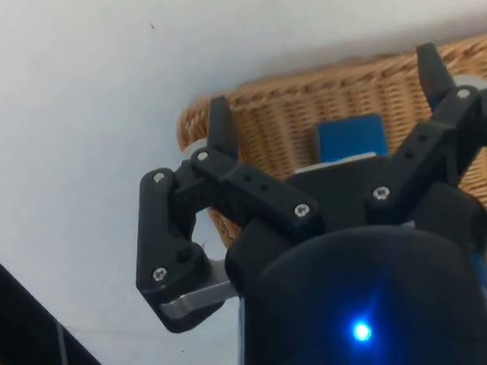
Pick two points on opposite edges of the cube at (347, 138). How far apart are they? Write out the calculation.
Real size ≈ 5.0 cm
Edges: (318, 142), (384, 133)
Apparent size = sqrt((384 - 318)^2 + (142 - 133)^2) = 67 px
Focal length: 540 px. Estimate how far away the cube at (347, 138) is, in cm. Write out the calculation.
Depth = focal length * real size / apparent size = 540 * 5.0 / 67 = 40.3 cm
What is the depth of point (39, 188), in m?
0.527
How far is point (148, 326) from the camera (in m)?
0.671
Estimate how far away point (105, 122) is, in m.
0.469
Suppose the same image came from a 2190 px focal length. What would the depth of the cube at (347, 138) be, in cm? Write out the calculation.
Depth = focal length * real size / apparent size = 2190 * 5.0 / 67 = 163.4 cm
